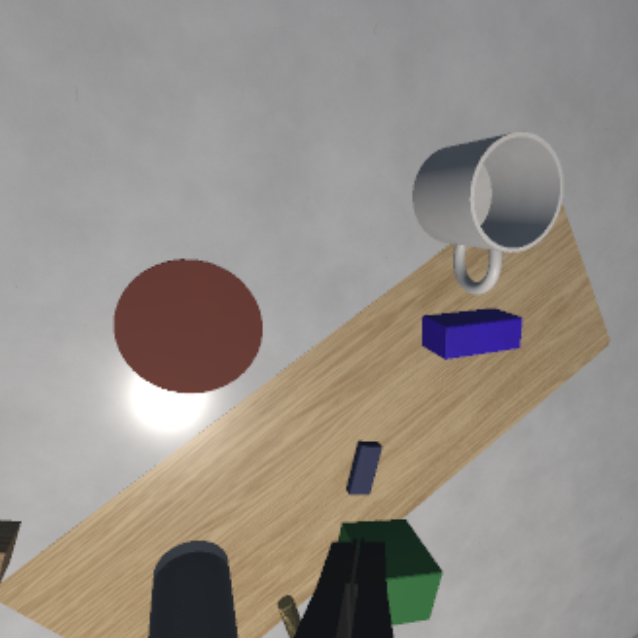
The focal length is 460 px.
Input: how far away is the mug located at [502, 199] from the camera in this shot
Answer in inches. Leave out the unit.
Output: 15.2
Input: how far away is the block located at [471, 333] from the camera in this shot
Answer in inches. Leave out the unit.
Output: 14.9
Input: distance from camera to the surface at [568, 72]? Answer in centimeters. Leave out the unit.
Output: 40.0
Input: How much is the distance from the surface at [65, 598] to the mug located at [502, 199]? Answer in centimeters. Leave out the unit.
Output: 48.6
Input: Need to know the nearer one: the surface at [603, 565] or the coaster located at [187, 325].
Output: coaster located at [187, 325]
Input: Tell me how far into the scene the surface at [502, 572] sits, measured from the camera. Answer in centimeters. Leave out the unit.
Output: 51.7
